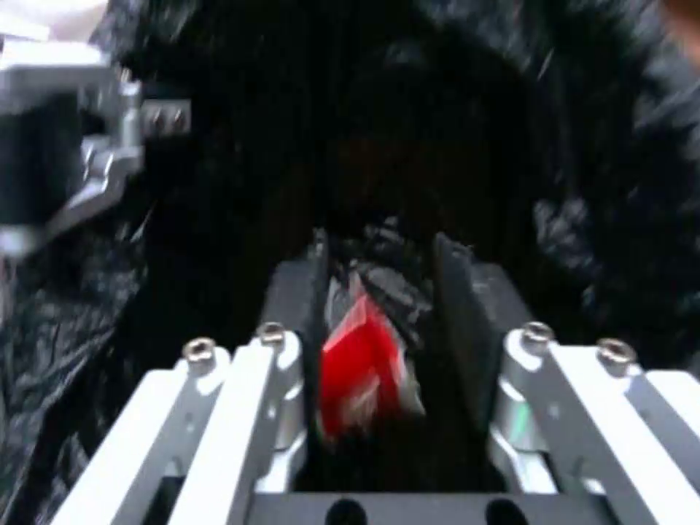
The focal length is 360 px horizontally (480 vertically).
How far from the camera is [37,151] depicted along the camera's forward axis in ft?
0.348

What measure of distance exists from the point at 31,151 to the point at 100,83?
31 millimetres

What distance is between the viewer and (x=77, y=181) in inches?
4.81

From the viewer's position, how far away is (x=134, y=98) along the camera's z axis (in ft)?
0.452

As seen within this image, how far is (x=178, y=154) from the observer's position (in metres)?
0.184

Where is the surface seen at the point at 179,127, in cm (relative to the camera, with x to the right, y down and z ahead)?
(-8.2, -4.9, 16.9)

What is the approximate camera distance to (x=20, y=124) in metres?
0.102

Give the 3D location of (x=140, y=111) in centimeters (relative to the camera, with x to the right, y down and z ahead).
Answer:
(-8.6, -4.6, 14.3)

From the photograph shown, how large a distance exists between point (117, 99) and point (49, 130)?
0.028 metres

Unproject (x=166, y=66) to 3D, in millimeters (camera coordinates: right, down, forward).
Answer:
(-85, -68, 162)

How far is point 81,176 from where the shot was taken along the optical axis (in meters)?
0.124

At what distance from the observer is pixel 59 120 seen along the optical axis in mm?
113

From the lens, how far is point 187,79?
17.2 cm

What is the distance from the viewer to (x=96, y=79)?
0.123 meters
